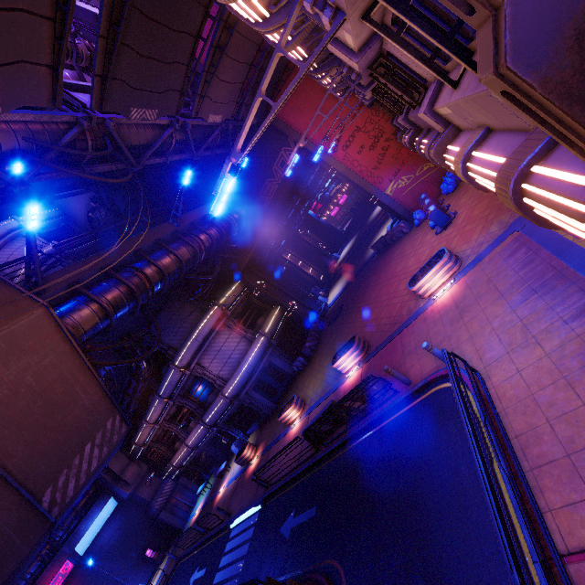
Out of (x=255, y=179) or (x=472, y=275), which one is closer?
(x=472, y=275)

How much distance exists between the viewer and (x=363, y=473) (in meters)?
10.1

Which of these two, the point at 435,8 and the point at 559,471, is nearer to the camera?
the point at 435,8

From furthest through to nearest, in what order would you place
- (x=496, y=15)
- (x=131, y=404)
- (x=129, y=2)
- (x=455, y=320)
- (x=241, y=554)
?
(x=131, y=404) > (x=241, y=554) > (x=455, y=320) > (x=129, y=2) > (x=496, y=15)

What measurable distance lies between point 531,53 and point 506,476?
6660 millimetres

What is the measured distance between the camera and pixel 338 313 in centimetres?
2439

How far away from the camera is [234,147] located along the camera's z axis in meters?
4.52

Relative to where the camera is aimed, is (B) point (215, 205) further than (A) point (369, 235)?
No

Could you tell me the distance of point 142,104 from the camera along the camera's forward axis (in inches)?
365

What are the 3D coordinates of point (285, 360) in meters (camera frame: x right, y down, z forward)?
(-0.60, 5.94, 25.50)

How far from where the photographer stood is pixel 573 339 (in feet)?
20.6

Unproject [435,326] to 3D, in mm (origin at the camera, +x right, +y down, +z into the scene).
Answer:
(5433, 1302, 11109)

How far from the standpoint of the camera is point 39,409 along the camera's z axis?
7.61 meters

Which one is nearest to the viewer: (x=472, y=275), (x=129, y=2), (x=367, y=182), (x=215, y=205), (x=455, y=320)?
(x=215, y=205)

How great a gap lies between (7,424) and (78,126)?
8.67 meters

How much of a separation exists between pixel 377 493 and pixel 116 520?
34254mm

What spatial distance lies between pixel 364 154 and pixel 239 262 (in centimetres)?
1439

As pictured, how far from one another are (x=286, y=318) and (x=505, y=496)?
2372cm

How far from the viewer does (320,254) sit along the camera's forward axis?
1718 inches

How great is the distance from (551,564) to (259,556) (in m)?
12.8

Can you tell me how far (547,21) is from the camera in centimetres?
121

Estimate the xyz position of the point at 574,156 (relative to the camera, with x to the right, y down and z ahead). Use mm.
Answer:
(2073, -998, 2150)

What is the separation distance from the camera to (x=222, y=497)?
76.7ft
